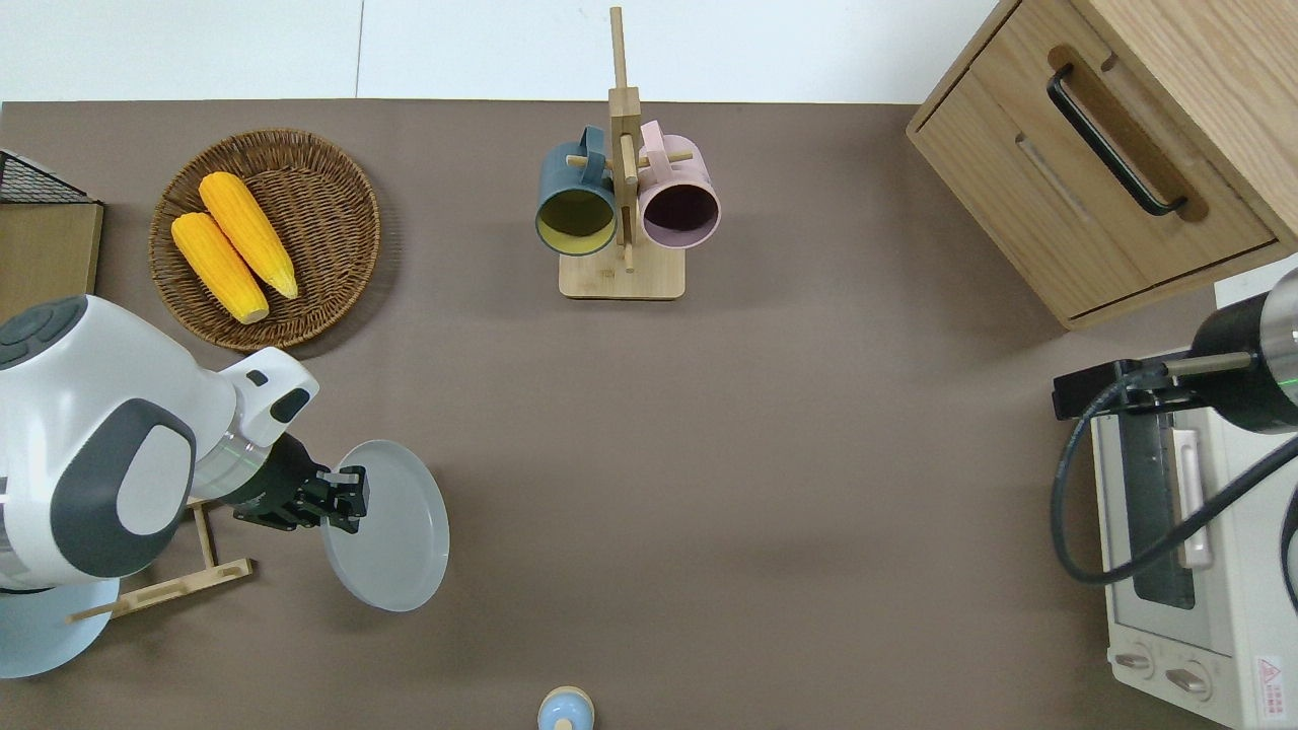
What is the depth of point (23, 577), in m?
0.41
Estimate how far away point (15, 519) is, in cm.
39.9
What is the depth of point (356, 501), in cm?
66.0
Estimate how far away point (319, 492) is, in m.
0.64
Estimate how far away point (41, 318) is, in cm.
43.4
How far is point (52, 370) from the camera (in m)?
0.42
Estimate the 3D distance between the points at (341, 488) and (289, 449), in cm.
6.9
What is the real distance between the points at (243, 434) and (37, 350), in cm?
14.7
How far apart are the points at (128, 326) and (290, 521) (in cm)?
28.0
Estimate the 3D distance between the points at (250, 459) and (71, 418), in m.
0.14
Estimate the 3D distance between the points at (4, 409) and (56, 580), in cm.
10.6
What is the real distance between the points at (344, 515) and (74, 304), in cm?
31.5
